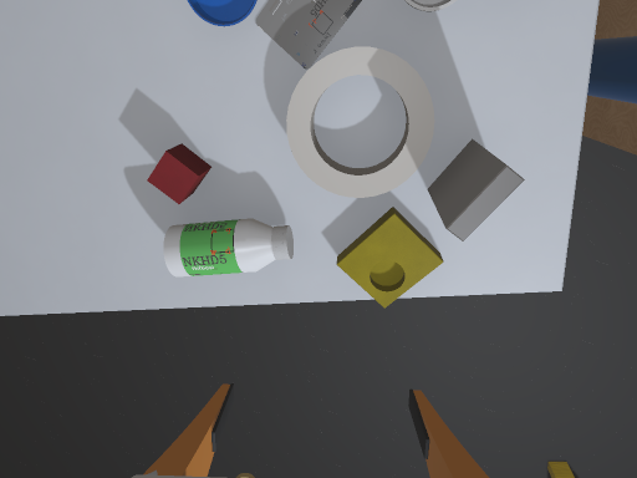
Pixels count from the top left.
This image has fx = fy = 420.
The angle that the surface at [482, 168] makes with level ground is 90 degrees.
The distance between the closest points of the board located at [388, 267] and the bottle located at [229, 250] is 4.0 centimetres.
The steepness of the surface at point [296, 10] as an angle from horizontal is 0 degrees.
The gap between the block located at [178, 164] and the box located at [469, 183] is 19.0 centimetres.
